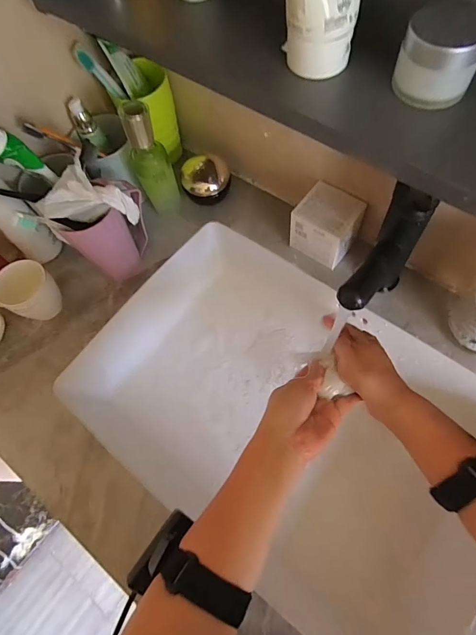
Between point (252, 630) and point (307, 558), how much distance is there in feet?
0.343

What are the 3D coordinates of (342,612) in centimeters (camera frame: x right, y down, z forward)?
(11.6, 32.7, 39.6)

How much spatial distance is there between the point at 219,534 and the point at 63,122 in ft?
1.824

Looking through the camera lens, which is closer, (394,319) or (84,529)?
(84,529)

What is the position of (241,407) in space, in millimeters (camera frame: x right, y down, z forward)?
(6, 137, 556)

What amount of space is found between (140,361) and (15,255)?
24.6 cm

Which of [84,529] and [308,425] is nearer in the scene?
[308,425]

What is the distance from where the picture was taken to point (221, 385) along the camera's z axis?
1.881ft

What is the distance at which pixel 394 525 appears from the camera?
0.422 m

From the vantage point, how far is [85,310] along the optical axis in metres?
0.520

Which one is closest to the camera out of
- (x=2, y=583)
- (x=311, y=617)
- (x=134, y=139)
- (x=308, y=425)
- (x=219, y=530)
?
(x=219, y=530)

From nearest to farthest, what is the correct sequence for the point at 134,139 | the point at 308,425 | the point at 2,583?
the point at 308,425
the point at 134,139
the point at 2,583

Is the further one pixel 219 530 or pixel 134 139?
pixel 134 139

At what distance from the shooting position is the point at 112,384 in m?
0.535

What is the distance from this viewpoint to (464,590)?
0.368 m

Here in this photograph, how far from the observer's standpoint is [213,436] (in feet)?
1.770

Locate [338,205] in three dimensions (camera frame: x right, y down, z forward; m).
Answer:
(0.123, -0.136, 0.457)

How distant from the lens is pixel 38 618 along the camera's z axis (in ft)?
4.108

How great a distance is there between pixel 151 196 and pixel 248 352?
273 millimetres

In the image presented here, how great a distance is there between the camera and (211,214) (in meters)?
0.579

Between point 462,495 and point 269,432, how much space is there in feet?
0.546

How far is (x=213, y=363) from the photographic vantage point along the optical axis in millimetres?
585

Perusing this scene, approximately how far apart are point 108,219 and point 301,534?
439mm
